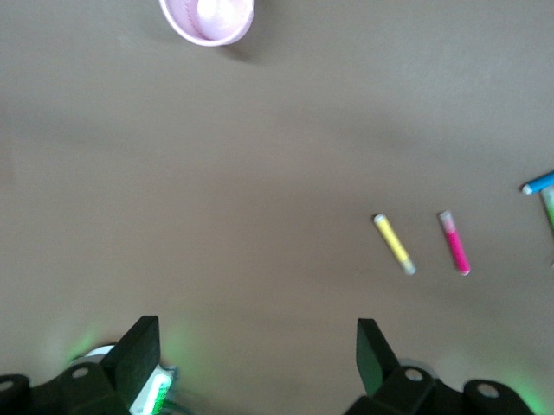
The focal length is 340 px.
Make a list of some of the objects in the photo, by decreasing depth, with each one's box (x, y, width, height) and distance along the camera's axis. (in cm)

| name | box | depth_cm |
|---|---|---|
| pink marker | [439, 210, 32, 66] | 54.7 |
| yellow marker | [374, 214, 42, 61] | 52.7 |
| light purple cup | [159, 0, 95, 47] | 40.3 |

